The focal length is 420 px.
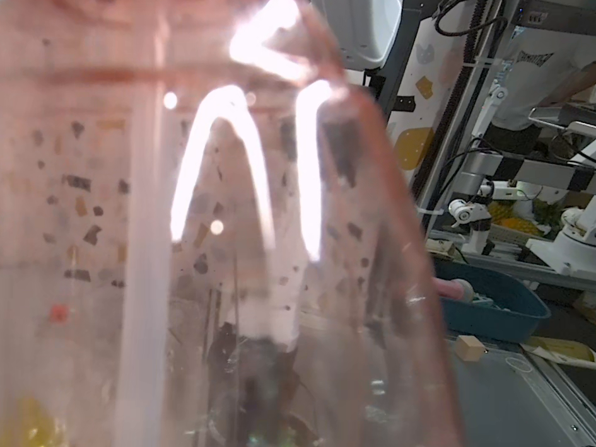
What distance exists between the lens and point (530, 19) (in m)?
0.534

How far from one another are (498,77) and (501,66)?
0.042 ft

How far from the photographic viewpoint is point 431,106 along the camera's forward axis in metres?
0.719

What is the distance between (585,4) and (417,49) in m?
0.176

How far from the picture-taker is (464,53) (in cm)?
67.9

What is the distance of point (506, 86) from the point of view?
669 mm

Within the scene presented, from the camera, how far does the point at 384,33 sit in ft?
1.001

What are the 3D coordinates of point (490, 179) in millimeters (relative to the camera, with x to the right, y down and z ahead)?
(260, -56, 726)

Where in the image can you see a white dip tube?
[139,313]

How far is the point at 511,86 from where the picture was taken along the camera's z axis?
66.9cm

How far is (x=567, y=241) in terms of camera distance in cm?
124.6

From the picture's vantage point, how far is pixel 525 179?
722 mm

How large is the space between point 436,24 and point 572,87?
0.176m

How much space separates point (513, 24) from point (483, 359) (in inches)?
19.64

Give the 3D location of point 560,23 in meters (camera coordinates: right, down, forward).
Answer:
(0.256, -0.194, 0.558)
